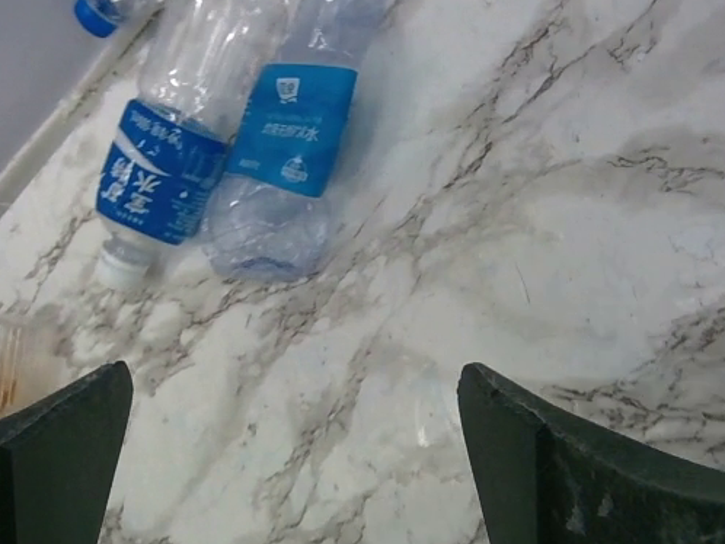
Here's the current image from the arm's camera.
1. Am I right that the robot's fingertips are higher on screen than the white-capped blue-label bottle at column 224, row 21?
no
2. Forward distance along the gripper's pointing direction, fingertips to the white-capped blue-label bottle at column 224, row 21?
roughly 23.4 cm
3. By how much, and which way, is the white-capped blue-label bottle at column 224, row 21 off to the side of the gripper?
left by 4.1 cm
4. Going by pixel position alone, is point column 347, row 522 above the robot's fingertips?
no
